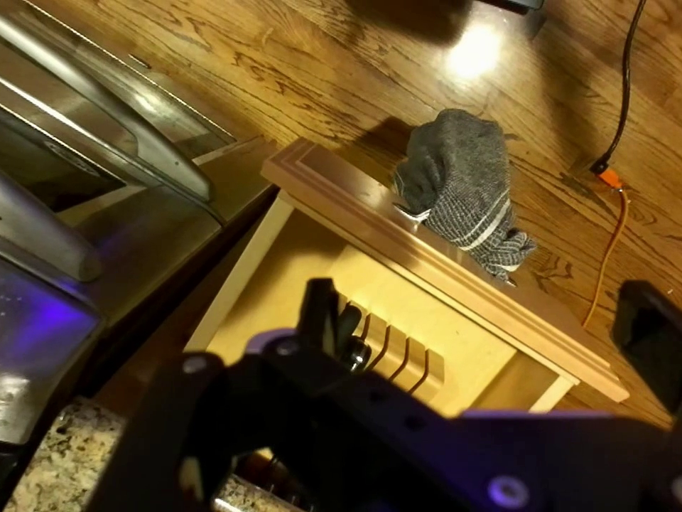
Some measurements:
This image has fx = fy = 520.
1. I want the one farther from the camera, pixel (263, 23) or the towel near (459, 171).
Pixel (263, 23).
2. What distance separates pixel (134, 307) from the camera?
~45.6 cm.
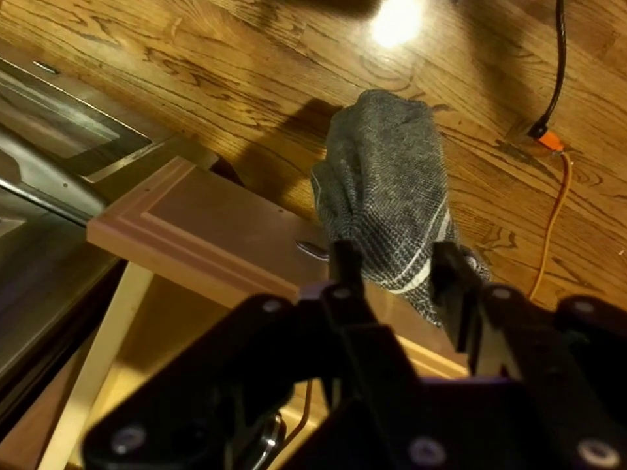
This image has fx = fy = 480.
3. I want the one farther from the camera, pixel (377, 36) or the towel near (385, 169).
Pixel (377, 36).
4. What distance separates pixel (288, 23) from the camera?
~96.2 cm.
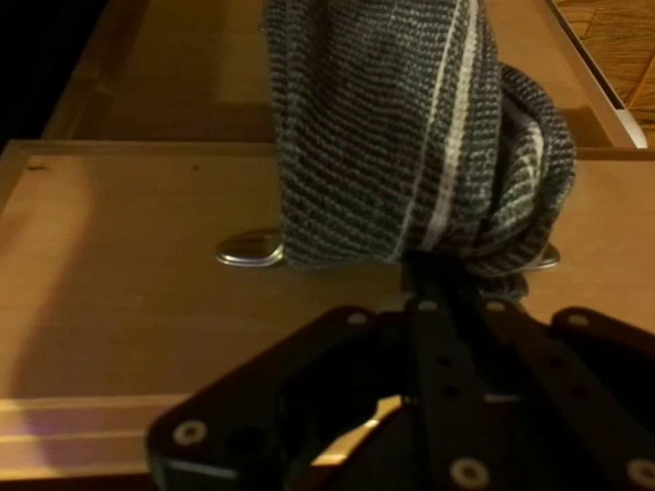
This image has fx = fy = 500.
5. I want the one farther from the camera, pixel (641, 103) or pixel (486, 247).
Pixel (641, 103).
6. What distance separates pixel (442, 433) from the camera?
~8.1 cm.
